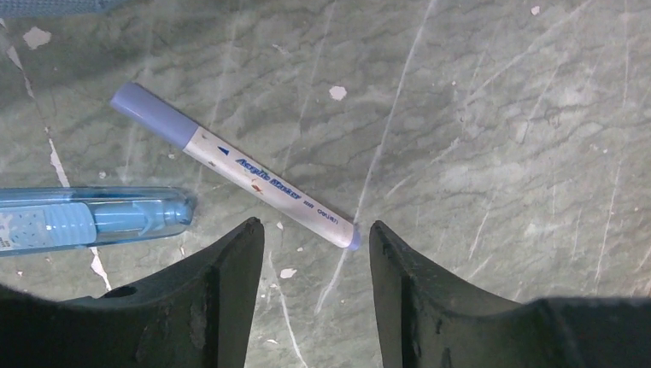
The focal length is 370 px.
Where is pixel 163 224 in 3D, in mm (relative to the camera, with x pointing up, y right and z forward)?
(-17, -68, 156)

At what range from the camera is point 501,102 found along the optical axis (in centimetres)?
17.9

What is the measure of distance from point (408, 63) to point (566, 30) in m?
0.080

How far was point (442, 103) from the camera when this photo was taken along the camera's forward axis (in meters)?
0.173

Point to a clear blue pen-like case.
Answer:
[72, 220]

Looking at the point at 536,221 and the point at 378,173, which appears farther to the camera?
the point at 536,221

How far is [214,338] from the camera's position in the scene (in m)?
0.085

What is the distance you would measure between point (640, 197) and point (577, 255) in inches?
2.03

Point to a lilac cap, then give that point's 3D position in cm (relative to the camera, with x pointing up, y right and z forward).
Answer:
(155, 116), at (2.6, -6.6, 14.2)

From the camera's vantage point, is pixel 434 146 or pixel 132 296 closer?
pixel 132 296

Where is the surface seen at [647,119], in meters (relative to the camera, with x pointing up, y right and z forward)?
(0.036, 0.180, 0.201)

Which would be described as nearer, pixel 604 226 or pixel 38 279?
pixel 38 279

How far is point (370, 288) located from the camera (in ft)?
0.679

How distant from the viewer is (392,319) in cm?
9.2

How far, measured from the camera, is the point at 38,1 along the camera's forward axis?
9.5cm

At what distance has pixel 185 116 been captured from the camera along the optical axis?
149mm

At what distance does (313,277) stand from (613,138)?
183 mm

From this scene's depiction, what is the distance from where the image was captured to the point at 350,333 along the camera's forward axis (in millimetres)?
218
